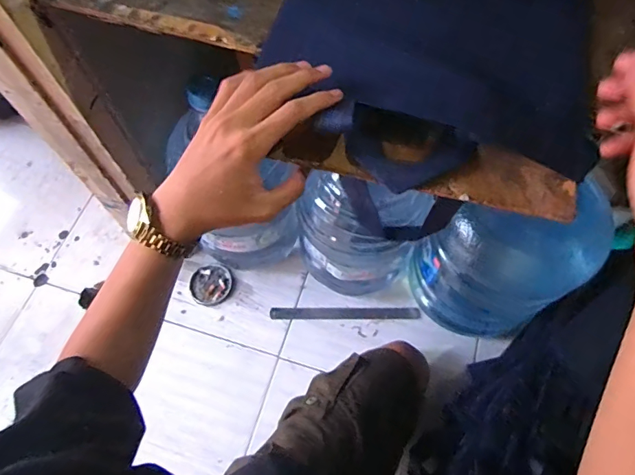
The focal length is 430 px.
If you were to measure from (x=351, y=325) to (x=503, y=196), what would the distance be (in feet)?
2.121

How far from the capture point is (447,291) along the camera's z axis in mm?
828

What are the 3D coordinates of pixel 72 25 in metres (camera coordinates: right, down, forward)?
(-0.293, -0.254, 0.516)

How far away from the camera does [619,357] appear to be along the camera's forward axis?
290 mm

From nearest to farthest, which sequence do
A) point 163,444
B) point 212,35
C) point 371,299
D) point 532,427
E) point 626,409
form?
point 626,409, point 212,35, point 532,427, point 163,444, point 371,299

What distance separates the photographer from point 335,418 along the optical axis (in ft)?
2.170

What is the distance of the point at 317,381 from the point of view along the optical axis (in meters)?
0.746

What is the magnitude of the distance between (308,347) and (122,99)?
23.47 inches

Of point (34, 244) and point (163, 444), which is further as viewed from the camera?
point (34, 244)

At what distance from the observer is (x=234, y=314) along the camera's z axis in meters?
0.967

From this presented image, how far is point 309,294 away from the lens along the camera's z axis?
987mm

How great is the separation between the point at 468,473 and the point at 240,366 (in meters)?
0.486

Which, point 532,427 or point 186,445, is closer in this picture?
point 532,427

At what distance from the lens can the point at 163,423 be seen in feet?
2.757

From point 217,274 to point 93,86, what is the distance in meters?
0.513

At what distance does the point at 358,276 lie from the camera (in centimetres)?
83.2

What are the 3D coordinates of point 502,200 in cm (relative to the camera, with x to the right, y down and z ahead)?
(14.9, -3.0, 34.9)

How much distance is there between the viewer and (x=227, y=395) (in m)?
0.887

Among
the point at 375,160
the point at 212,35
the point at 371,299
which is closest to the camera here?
the point at 375,160

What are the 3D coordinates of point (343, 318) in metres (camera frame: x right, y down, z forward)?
(0.057, 0.180, 0.956)

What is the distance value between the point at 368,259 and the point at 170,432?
1.672 feet

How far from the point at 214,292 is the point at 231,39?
2.164 feet

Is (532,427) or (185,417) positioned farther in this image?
(185,417)
